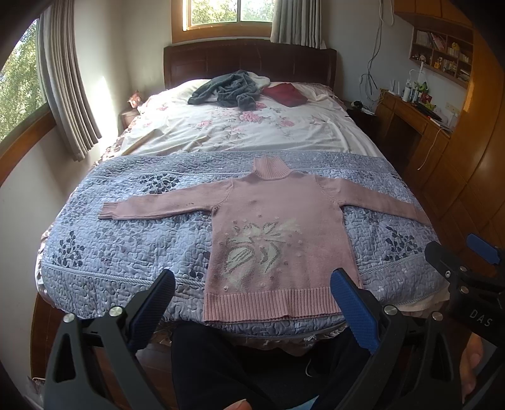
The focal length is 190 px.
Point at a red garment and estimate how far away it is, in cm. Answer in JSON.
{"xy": [284, 93], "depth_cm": 138.0}
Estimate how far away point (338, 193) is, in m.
0.70
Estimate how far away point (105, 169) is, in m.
0.76
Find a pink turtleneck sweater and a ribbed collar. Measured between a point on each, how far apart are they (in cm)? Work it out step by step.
Pink turtleneck sweater: pixel (279, 235), depth ≈ 58.1 cm
Ribbed collar: pixel (267, 167), depth ≈ 83.0 cm
Gap in the image plane ≈ 27.1 cm
Depth gap = 83.0 − 58.1 = 24.9 cm
Total distance = √(gap in the image plane² + depth gap²) = √(27.1² + 24.9²) = 36.8 cm
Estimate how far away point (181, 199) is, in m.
0.68
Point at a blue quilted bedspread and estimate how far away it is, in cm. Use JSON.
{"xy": [97, 262], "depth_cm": 45.9}
